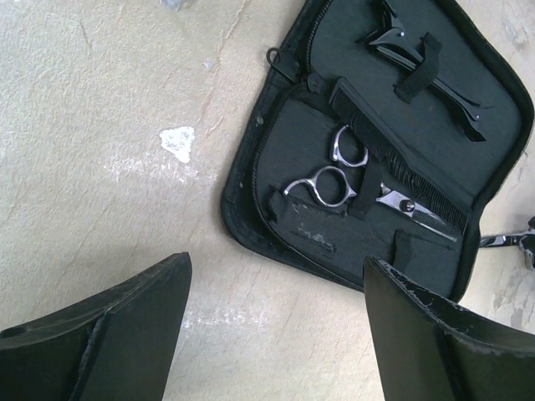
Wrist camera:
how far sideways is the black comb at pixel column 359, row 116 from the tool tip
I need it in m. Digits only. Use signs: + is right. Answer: 0.047
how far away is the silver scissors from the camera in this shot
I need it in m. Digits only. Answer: 0.240
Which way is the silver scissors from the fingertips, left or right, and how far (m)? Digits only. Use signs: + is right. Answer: 0.073
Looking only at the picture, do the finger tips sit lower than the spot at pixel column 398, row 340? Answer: no
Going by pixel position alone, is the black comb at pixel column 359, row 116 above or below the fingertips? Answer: above
